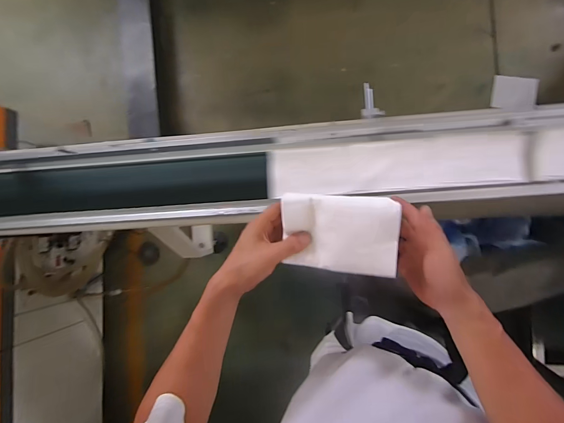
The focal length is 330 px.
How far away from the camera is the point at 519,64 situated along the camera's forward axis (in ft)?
5.36

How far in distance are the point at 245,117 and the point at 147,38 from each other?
643 mm

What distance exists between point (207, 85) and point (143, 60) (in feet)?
1.23

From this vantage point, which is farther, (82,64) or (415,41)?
(82,64)

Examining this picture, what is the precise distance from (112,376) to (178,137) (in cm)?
160.4

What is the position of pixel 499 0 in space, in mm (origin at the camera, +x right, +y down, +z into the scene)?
(1128, -1092, 1622)

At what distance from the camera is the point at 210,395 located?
427 mm

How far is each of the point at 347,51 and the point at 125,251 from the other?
1457 millimetres

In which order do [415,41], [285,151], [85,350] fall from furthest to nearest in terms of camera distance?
[85,350] > [415,41] > [285,151]

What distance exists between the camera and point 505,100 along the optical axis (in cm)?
145.0

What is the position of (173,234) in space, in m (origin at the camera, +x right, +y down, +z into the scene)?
(-0.378, 0.082, 1.186)

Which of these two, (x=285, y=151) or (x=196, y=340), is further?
(x=285, y=151)

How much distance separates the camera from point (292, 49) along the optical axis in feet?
5.08

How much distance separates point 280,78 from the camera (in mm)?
1583

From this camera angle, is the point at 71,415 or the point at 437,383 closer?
the point at 437,383

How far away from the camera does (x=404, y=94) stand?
4.883 ft

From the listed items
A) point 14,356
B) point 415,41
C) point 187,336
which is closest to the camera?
point 187,336

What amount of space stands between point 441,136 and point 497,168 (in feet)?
0.34

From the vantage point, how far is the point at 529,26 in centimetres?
156.4

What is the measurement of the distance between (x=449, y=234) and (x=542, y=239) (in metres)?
0.22

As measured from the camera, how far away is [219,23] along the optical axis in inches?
66.37

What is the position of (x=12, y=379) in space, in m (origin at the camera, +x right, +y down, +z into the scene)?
(-0.961, 0.603, 1.244)

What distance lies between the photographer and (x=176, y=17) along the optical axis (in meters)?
1.73
